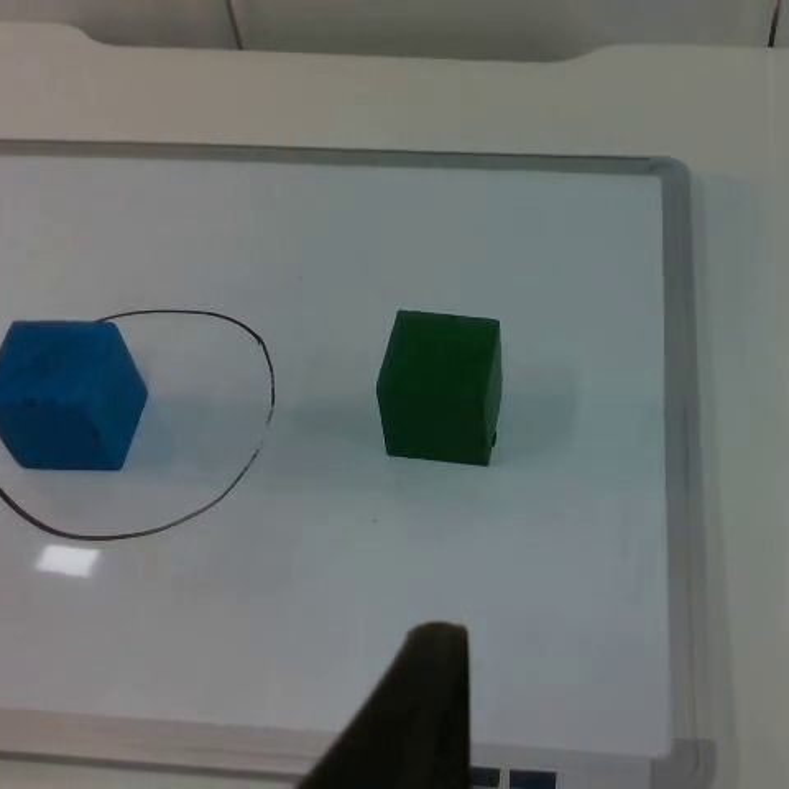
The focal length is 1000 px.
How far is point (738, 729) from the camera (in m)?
0.390
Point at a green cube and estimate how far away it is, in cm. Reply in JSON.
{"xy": [442, 390], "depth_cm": 43.7}
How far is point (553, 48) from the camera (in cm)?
74.5
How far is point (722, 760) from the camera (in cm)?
38.1
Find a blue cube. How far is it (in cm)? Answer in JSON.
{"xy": [63, 396], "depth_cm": 43.8}
